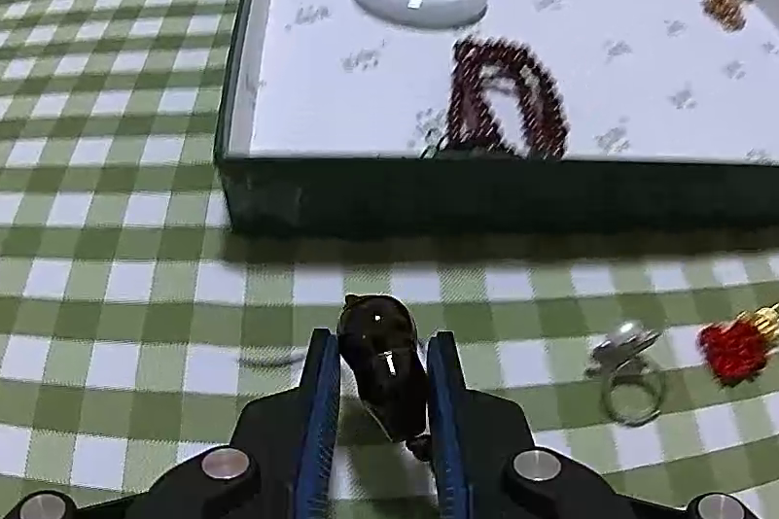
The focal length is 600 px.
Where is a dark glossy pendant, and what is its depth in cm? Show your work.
Pixel: (380, 355)
Edge pixels: (368, 294), (400, 445)
Apparent size = sqrt((400 - 368)^2 + (445 - 294)^2) = 154 px
Real size ≈ 3.3 cm
Distance from the camera = focal length * real size / apparent size = 600 * 3.3 / 154 = 12.9 cm
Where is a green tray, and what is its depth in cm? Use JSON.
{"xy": [580, 194], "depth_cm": 18.2}
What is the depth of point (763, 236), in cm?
20.6
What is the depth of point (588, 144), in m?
0.23
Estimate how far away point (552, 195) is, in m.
0.18
